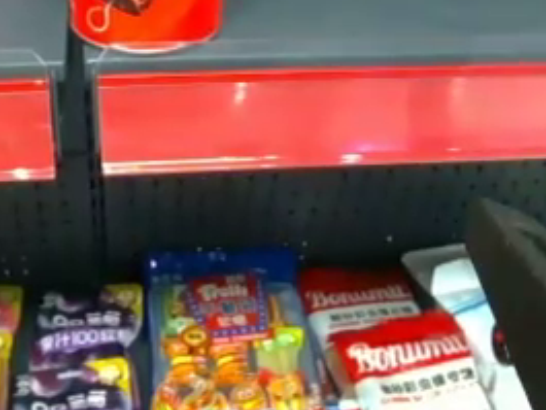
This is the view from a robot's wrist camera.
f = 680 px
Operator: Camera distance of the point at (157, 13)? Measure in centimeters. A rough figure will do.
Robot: 26cm or so.
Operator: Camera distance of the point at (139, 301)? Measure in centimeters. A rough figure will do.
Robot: 67cm or so.
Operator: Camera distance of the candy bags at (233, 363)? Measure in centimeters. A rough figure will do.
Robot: 62cm or so.
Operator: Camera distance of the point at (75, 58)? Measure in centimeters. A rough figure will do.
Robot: 28cm or so.
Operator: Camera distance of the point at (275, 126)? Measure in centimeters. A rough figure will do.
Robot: 28cm or so.
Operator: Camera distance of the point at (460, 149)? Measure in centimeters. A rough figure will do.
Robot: 30cm or so.
